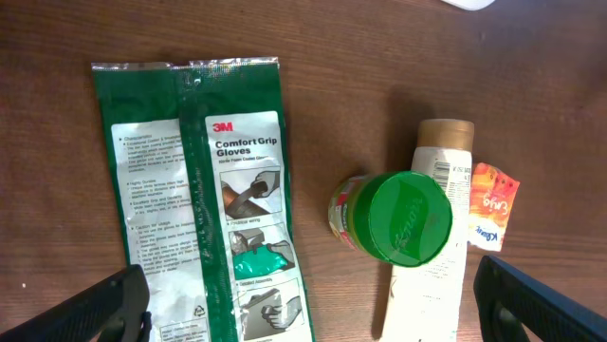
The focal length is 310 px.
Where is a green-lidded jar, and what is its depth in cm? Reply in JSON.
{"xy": [391, 215], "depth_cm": 20.5}
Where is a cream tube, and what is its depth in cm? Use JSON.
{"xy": [424, 298], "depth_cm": 27.5}
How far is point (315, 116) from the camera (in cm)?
28.7
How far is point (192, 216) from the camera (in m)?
0.240
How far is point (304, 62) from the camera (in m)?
0.288
